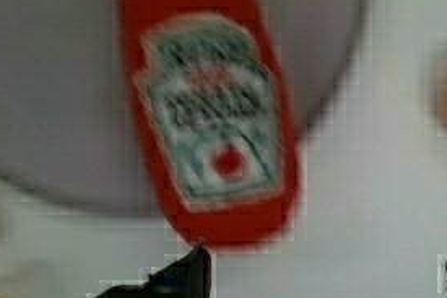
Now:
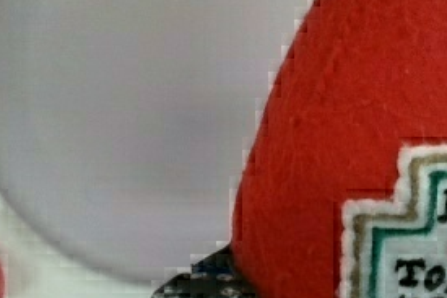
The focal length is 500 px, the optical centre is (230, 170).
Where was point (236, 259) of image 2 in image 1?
on the gripper
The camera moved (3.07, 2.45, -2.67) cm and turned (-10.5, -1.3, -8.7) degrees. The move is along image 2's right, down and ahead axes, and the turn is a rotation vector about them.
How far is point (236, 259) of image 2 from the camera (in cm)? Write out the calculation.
In image 1: it moves with the camera, so can't triangulate
Depth ≈ 13.2 cm
